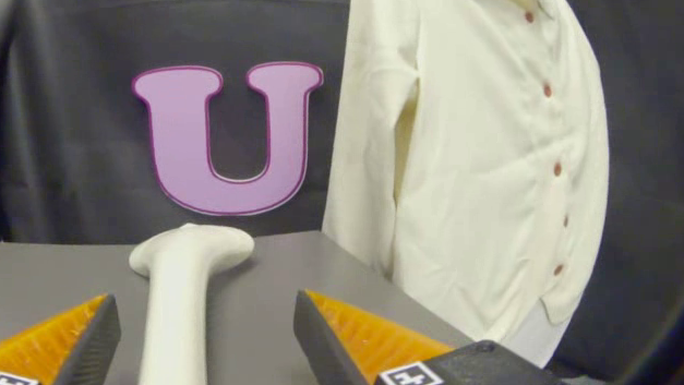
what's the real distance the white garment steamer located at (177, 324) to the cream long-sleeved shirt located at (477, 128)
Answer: Roughly 29.7 centimetres.
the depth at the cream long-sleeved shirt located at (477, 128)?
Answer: About 31.5 centimetres from the camera.
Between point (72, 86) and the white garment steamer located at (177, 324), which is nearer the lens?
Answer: The white garment steamer located at (177, 324), by the look of it.
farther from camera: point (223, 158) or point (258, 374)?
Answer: That's point (223, 158).
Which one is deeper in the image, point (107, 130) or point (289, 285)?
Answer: My answer is point (107, 130).
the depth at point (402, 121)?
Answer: Its depth is about 28.8 centimetres.
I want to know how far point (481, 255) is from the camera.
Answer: It's roughly 33.0 centimetres from the lens.
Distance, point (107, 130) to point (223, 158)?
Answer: Just about 21.4 centimetres.
